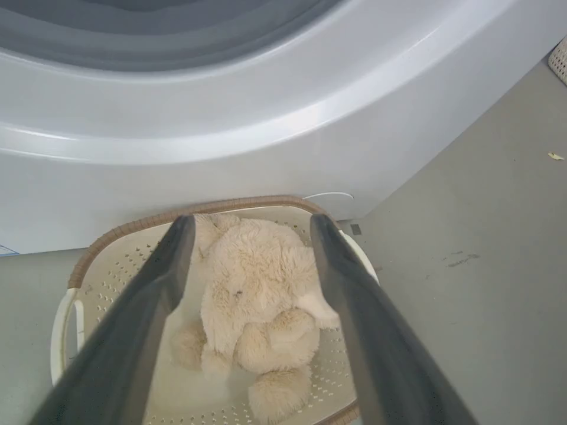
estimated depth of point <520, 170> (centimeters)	69.7
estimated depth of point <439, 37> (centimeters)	20.1
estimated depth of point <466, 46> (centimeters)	20.1
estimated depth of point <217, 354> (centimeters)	30.0
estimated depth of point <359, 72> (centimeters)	22.5
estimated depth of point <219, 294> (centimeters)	28.6
